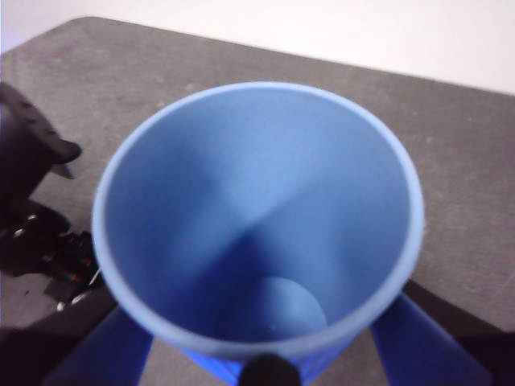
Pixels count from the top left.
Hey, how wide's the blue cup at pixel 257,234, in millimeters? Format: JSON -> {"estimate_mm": 71}
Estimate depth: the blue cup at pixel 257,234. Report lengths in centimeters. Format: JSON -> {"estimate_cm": 14.8}
